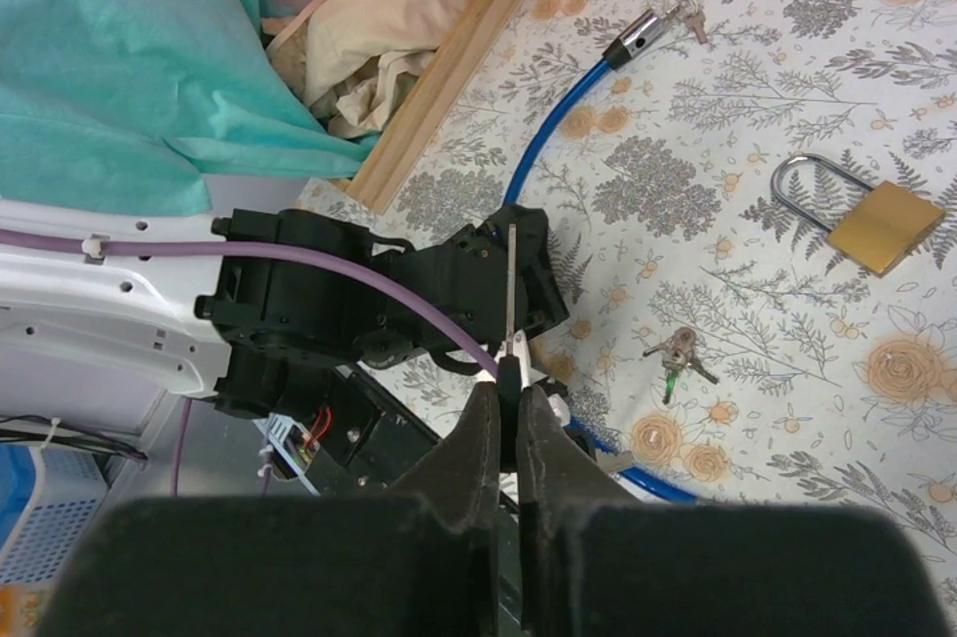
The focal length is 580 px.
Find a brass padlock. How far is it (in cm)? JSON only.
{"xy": [893, 217], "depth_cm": 38.8}
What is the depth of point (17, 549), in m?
0.749
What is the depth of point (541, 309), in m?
0.432
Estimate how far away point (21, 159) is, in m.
0.455
